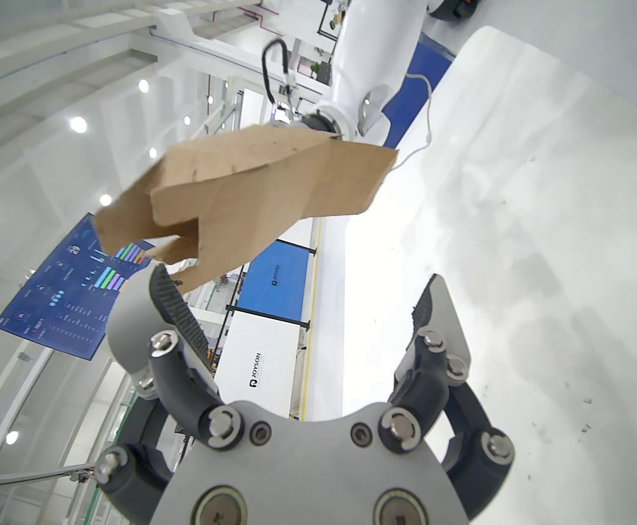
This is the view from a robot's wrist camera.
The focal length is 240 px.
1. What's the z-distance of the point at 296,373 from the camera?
120.3 inches.
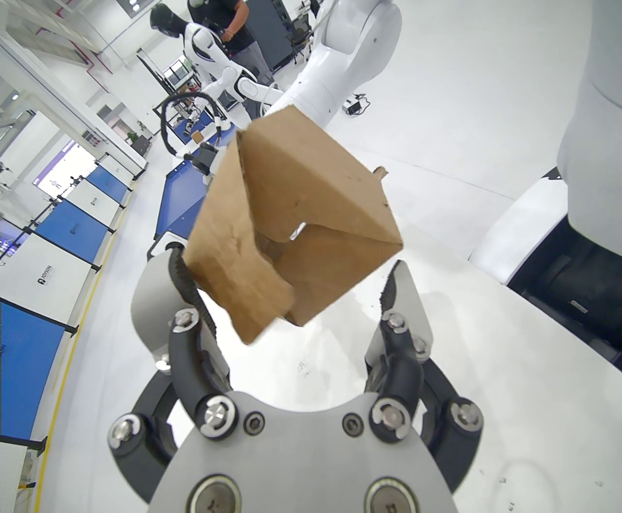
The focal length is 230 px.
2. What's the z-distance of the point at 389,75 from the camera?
95.9 inches.
